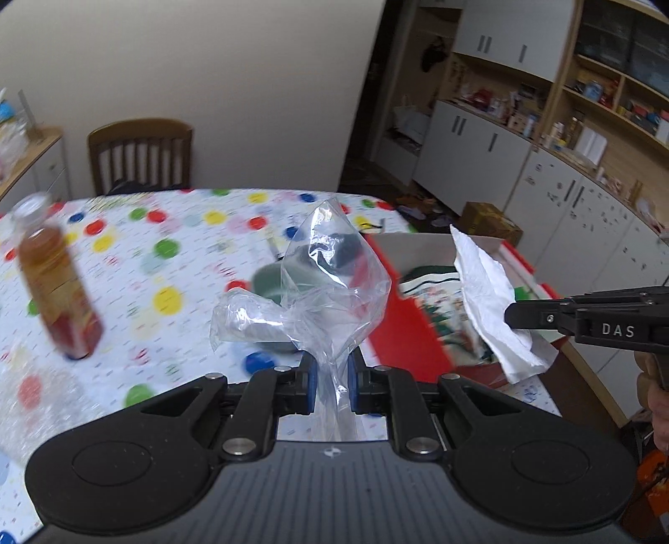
Q1. Camera distance of the spot at (407, 206)? [m] Format: JSON
A1. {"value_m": 2.465}

Q2. For this image, is the spot at (421, 145) less than 5 m away from the camera? Format: JSON
A2. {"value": true}

Q3. Estimate the true distance between the spot at (92, 125) and the spot at (421, 145). [m] Format: JSON
A3. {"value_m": 2.521}

Q4. Determine whether the spot at (342, 191) is positioned at a distance of less than 4 m from the camera. Format: JSON
A4. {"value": true}

